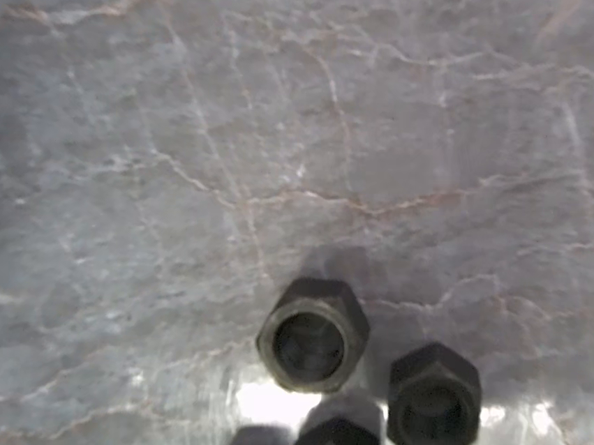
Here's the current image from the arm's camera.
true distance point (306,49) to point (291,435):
0.083 m.
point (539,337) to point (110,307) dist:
0.098 m.
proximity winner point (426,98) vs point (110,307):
Point (426,98).
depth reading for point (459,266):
0.100 m.
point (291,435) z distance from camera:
0.118 m.
